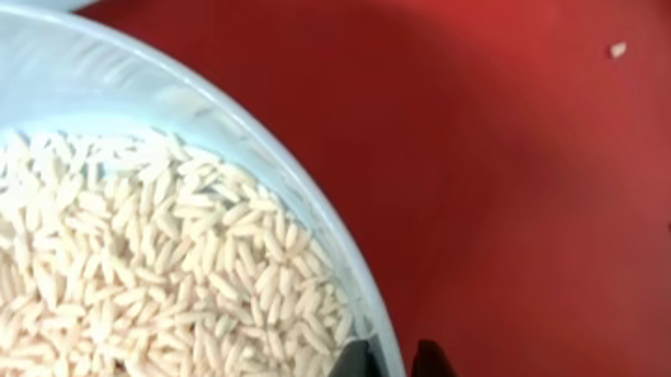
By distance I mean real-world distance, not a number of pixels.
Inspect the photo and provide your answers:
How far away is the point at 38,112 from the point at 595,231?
10.8cm

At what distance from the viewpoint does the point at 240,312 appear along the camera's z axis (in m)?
0.109

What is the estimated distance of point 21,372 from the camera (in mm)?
114

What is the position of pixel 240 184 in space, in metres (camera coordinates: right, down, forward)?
(-0.017, -0.001, 0.110)

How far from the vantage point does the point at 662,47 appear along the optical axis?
0.112 m

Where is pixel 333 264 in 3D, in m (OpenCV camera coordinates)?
(0.000, 0.013, 0.107)

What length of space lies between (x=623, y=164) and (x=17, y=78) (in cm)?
11.4

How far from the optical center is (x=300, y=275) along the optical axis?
0.357 ft

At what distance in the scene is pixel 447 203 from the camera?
0.118 meters

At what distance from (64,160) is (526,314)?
93 mm

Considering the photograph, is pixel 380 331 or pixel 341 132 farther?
pixel 341 132

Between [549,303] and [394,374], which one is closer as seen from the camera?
[394,374]

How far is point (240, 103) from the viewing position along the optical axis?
0.116 metres

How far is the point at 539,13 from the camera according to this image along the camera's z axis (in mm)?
112

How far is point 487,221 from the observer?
118mm

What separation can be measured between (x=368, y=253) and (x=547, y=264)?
0.036m

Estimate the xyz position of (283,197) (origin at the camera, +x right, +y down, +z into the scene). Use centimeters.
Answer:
(-0.9, 0.2, 11.0)

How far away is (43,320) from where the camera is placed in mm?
113

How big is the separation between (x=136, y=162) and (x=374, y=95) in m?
0.045

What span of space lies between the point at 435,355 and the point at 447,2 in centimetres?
6.5
